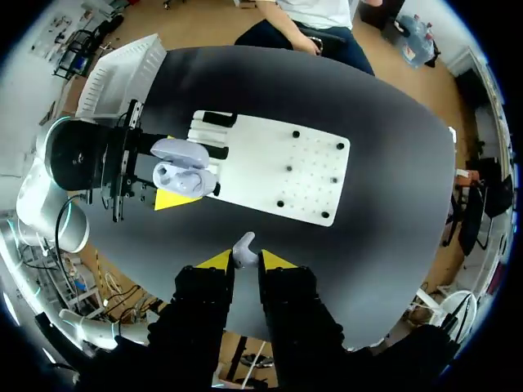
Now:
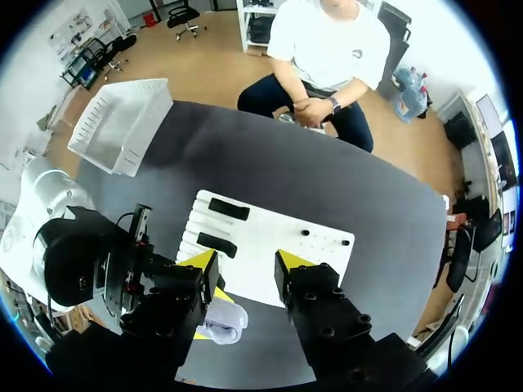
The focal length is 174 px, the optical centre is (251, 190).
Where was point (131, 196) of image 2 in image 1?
hidden
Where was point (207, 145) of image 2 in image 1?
[200, 76]
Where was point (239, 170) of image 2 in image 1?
[229, 89]
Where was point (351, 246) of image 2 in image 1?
[347, 151]
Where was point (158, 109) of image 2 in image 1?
[153, 60]
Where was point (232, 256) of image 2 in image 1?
[224, 158]
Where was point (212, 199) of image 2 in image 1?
[205, 113]
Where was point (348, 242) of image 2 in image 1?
[343, 146]
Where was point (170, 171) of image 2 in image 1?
[169, 105]
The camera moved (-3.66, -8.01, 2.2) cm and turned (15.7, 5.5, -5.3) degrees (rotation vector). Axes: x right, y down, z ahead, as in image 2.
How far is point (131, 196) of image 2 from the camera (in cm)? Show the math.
Match in image 1: hidden, so can't triangulate
Depth by eye ≈ 31.9 cm
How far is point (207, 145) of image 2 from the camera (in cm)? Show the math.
Match in image 1: (200, 76)
Lens distortion: too large to triangulate
Depth by eye ≈ 33.6 cm
